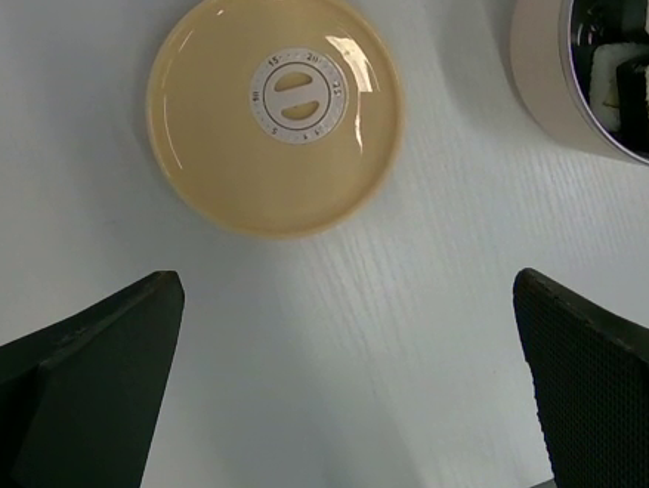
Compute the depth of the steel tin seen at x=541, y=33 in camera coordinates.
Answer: 23.2 cm.
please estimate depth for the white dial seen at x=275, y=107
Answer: 26.0 cm.
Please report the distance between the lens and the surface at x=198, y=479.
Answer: 31.3 cm.
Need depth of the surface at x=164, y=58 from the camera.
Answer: 24.7 cm.
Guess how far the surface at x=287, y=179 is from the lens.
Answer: 27.0 cm.
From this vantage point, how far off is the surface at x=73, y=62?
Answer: 25.5 cm.
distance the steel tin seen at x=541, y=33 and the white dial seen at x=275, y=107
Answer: 11.9 cm.
